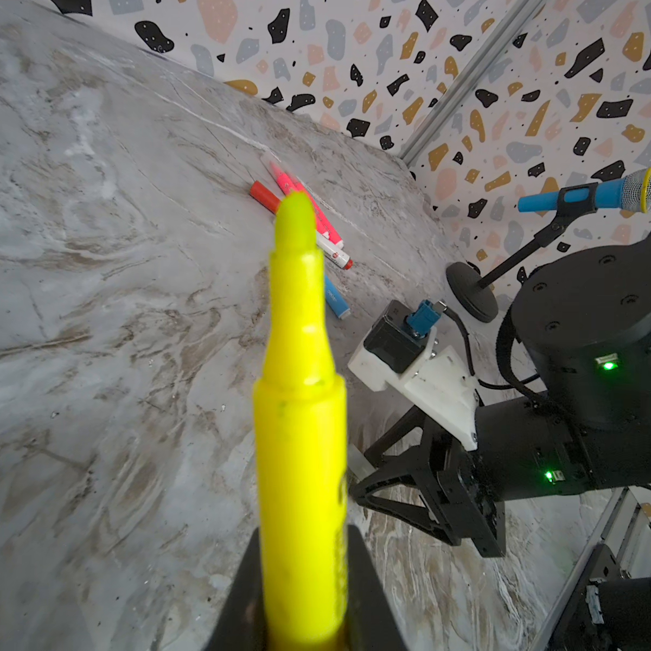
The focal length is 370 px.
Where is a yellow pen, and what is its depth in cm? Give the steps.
Pixel: (295, 503)
Edges: (254, 422), (345, 421)
Span in pixels = sqrt((345 - 254)**2 + (422 - 421)**2) = 91 px
True span ~ 1.4 cm
Depth = focal length * true span / span in pixels = 370 * 1.4 / 91 = 5.7 cm
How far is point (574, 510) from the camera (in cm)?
48.9
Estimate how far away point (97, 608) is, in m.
0.179
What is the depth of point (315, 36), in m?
0.563
